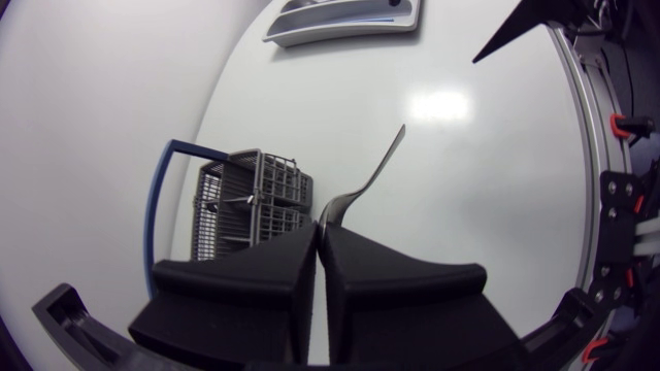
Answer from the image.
Input: Taking the cutlery basket at (253,201) as the closer one, how much farther is the point at (129,160) in meters?
Output: 0.234
Input: From where the camera is, is the point at (345,41) the more distant one compared to the point at (260,59)? True or false?
Output: False.
Input: I want to know how far the point at (376,254) is from the camera. I need it in meters.
Output: 0.062
Input: Need depth of the point at (210,337) from the camera. I need it in meters.
Output: 0.030
Input: Order the point at (375,113) and the point at (175,225) by distance to the camera: which is closest?
Output: point at (375,113)
Input: Give an estimate of the distance between the cutlery basket at (253,201) and the point at (129,160). I need it in meters.
Output: 0.509
